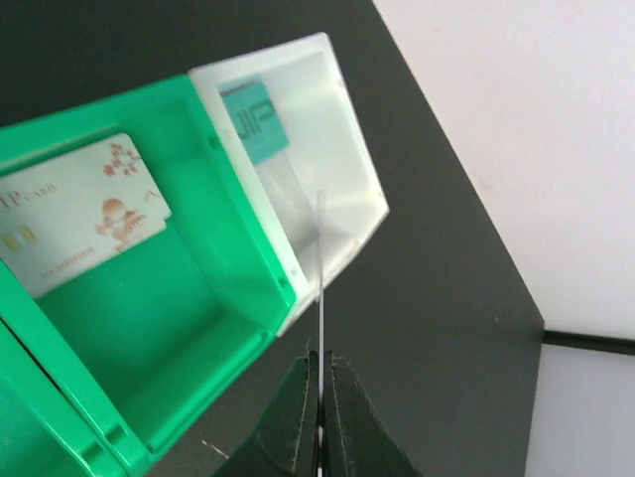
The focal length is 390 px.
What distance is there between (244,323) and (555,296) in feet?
2.667

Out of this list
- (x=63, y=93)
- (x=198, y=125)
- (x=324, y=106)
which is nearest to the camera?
(x=198, y=125)

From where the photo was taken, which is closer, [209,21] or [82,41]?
[82,41]

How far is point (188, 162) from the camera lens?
219 millimetres

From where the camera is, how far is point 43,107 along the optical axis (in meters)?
0.215

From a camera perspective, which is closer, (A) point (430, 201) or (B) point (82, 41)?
(B) point (82, 41)

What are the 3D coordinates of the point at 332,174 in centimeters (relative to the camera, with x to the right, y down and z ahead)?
(1.2, -5.5, 32.2)

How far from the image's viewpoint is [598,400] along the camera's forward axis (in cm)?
85.1

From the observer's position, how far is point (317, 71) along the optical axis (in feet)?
0.913

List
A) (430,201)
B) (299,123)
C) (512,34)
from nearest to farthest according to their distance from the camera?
(299,123)
(512,34)
(430,201)

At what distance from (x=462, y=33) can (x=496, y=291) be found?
44.6 cm

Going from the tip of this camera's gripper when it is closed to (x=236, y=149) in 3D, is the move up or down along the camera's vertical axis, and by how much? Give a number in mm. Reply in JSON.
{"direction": "up", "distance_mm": 83}

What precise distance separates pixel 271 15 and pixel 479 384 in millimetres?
609

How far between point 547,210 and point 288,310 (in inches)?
22.62

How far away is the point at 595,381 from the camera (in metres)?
0.875

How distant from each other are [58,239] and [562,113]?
55.7 centimetres

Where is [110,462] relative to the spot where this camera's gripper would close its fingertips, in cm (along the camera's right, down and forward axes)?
(-8.8, 6.0, 6.6)

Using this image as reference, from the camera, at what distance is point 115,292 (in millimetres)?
237

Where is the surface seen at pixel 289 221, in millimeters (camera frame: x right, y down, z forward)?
(-26, -18, 343)

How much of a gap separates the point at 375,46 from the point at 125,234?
0.370m

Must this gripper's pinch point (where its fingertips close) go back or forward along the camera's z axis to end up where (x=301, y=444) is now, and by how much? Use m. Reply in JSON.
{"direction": "back", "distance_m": 0.039}

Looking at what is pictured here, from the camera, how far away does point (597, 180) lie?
556 mm

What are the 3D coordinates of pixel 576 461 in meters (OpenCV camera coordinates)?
(0.545, 0.464, 0.813)

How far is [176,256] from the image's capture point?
0.870ft

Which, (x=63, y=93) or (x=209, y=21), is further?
(x=209, y=21)

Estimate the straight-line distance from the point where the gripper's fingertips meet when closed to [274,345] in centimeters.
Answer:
24.2

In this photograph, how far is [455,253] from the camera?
59.0cm
